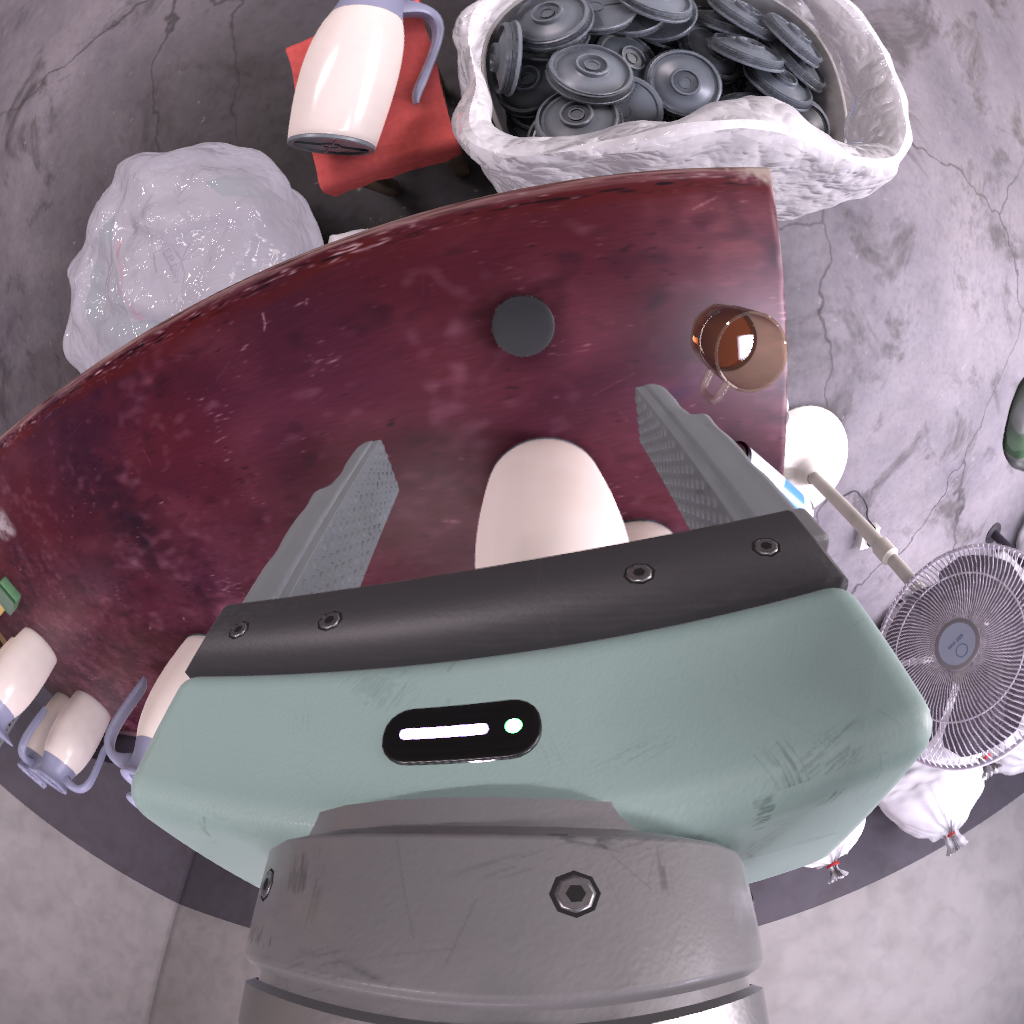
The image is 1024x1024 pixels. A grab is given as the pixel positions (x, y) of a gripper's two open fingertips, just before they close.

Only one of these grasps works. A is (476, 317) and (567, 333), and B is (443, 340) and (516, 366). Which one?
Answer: A

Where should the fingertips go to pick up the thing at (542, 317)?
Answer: [[481, 328], [563, 318]]

